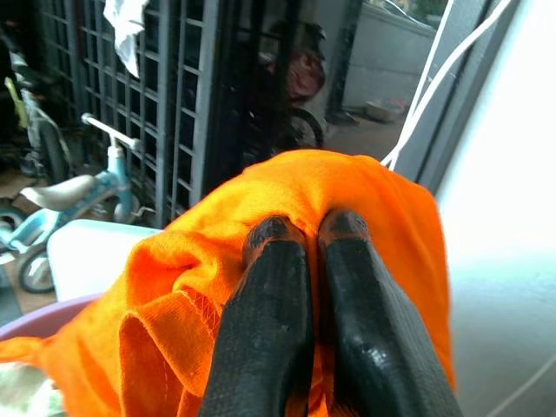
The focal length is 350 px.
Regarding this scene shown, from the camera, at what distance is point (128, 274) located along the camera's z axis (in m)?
0.10

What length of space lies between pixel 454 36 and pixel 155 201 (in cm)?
109.0

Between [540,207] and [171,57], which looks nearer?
[540,207]

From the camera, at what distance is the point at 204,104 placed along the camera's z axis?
1.05 meters

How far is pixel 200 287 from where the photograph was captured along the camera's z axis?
8.7 centimetres

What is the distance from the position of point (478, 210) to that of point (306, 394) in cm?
65.0

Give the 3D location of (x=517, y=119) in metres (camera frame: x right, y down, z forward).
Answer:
(0.371, -0.130, 0.543)

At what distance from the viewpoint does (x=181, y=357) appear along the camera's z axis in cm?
7.9

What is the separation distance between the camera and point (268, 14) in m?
1.03

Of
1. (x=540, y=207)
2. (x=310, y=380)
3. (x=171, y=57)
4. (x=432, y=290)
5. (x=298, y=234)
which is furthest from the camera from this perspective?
(x=171, y=57)

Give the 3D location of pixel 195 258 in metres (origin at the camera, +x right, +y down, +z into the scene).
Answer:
(-0.022, 0.015, 0.097)

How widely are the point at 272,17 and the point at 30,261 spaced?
1.06 meters

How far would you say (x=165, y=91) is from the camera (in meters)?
1.12

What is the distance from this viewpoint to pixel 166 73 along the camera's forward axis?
1094 millimetres

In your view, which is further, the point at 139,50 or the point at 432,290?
the point at 139,50

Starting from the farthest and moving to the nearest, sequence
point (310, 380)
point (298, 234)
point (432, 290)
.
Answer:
point (432, 290) > point (298, 234) > point (310, 380)

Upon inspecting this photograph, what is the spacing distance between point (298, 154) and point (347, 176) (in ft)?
0.07

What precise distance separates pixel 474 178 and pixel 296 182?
604 mm

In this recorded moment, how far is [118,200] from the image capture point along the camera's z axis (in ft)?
4.26

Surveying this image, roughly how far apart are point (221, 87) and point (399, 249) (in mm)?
1022

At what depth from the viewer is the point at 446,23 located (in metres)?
0.54

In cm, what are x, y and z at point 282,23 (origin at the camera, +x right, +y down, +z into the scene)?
(1.6, -54.3, 106.4)
